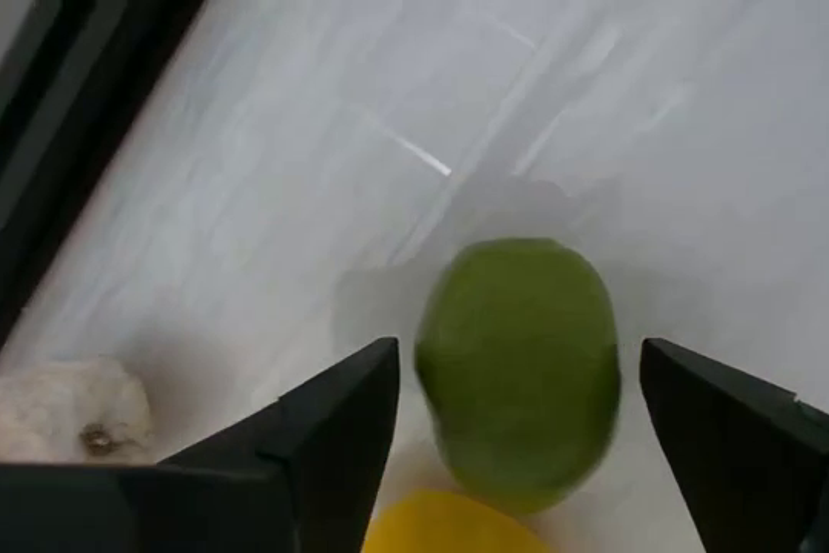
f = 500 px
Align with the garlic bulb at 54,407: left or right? left
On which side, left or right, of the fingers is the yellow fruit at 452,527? left
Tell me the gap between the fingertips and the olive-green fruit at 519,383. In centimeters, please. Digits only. 1.9
